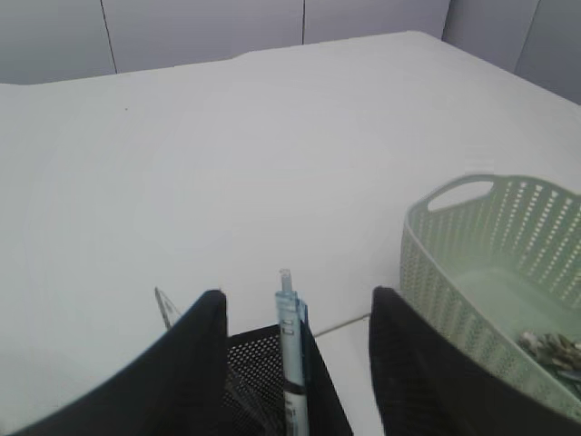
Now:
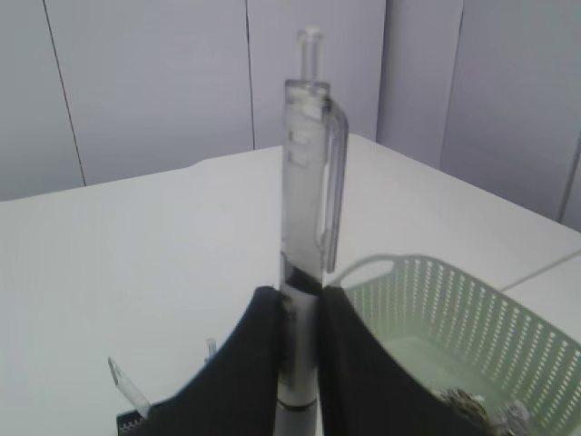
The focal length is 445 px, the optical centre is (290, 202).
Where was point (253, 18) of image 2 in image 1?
out of view
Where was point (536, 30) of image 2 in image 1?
out of view
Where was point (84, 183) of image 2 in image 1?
[116, 72]
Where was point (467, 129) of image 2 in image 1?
[556, 30]
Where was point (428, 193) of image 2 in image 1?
[510, 104]
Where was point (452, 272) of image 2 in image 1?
[568, 200]
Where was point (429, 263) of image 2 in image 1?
[538, 187]
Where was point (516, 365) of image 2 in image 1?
out of view
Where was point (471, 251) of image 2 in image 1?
[564, 173]
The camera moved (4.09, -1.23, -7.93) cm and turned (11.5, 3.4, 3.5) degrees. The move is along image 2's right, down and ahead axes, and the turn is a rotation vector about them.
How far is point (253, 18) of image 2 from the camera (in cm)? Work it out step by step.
Same point in image 1: out of view, so can't triangulate
Depth by eye ≈ 98.1 cm
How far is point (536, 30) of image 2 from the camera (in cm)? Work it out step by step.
Same point in image 1: out of view, so can't triangulate
Depth by eye ≈ 88.8 cm
